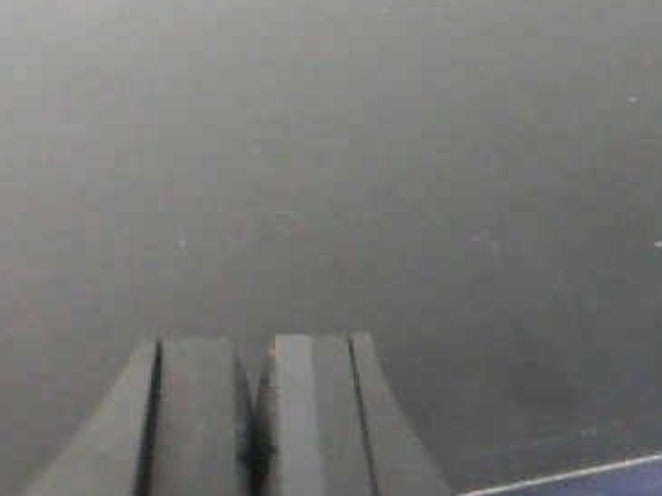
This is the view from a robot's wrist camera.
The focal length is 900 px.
Looking at this photo, what's the depth of the point at x=79, y=139? Answer in a sentence.
The point at x=79, y=139 lies at roughly 15.0 inches from the camera.
How far away does the point at x=475, y=88 sit from the point where this was shot? Tell me briefly.
The point at x=475, y=88 sits 13.9 inches from the camera.
How far does the point at x=467, y=465 lie from the point of view of this shot? Tell me briefly.
The depth of the point at x=467, y=465 is 9.9 inches.
Give the depth of the point at x=351, y=165 relative to the camera. Answer in a sentence.
By my estimate, the point at x=351, y=165 is 13.2 inches from the camera.
What's the spatial distance between the point at x=351, y=165 and the point at x=429, y=185? Answer in a sentence.
Taking depth into account, the point at x=351, y=165 and the point at x=429, y=185 are 1.2 inches apart.
how far away is the point at x=265, y=427 from the camera in this shot
Answer in a sentence.
Looking through the camera, the point at x=265, y=427 is about 4.0 inches away.
Is the point at x=429, y=185 in excess of 30 inches from the lens?
Nope.
What distance is the point at x=8, y=256 from the camera at? Answer in a sentence.
The z-distance from the camera to the point at x=8, y=256 is 13.2 inches.
